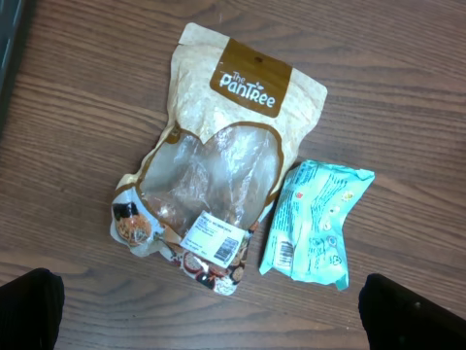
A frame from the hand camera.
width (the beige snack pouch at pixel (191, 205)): 12 centimeters
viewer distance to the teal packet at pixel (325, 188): 29 centimeters
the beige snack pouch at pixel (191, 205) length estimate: 21 centimeters
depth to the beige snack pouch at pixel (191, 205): 27 centimeters
